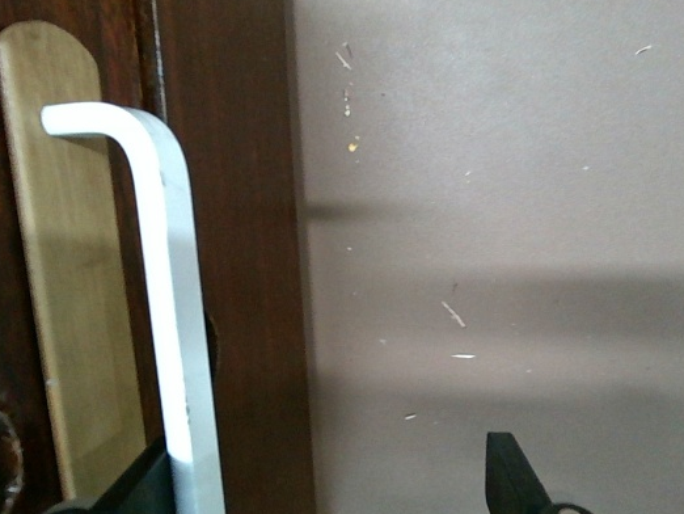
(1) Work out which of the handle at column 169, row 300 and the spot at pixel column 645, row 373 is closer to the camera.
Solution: The handle at column 169, row 300, it seems.
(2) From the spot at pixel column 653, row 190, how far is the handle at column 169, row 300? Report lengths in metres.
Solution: They're about 0.210 metres apart.
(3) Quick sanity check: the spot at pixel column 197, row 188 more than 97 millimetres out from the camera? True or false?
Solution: true
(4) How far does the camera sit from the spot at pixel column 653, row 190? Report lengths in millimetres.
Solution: 222 millimetres.
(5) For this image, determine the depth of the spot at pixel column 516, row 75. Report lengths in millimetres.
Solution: Roughly 232 millimetres.
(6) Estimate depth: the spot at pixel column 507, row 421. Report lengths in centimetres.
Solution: Roughly 26.1 centimetres.
